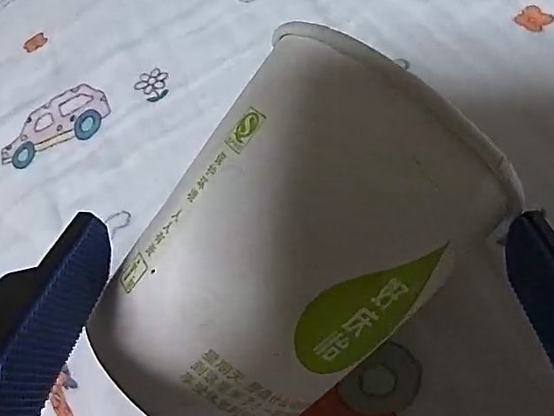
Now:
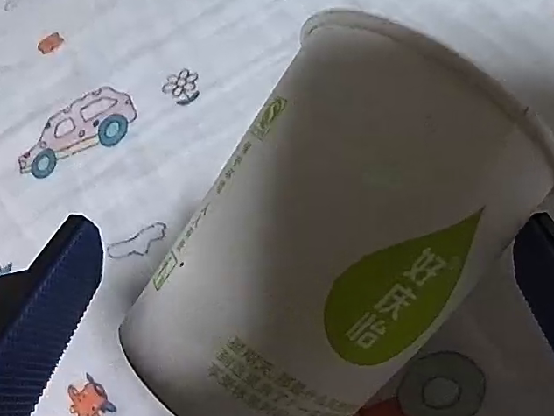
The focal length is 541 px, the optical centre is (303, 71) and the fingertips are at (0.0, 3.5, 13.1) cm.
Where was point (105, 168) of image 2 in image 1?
[79, 160]
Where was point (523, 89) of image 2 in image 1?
[474, 94]
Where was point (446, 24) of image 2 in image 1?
[403, 27]
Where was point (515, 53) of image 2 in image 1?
[469, 57]
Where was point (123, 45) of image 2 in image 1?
[101, 45]
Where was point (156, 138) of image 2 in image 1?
[126, 133]
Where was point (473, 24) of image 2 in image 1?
[428, 27]
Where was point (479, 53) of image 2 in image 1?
[432, 56]
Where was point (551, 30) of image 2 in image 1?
[506, 33]
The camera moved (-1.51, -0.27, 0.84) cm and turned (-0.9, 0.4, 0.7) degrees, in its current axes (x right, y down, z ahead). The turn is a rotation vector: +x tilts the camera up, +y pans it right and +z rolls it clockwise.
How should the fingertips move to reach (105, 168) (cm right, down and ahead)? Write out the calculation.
Match in image 1: (79, 160)
Lens distortion: too large to triangulate
Estimated depth ~ 18.1 cm
Right of the camera ~ -7.1 cm
Down from the camera ~ 3.4 cm
From the fingertips = (right, down, depth) - fingertips = (-7.1, 3.4, 18.1) - (0.0, 3.5, 13.1) = (-7.1, -0.1, 5.0) cm
Between the fingers? no
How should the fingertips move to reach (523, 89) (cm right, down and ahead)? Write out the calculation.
Match in image 1: (474, 94)
Lens distortion: too large to triangulate
Estimated depth ~ 15.7 cm
Right of the camera ~ 6.8 cm
Down from the camera ~ 0.6 cm
From the fingertips = (right, down, depth) - fingertips = (6.8, 0.6, 15.7) - (0.0, 3.5, 13.1) = (6.8, -2.9, 2.6) cm
Between the fingers? no
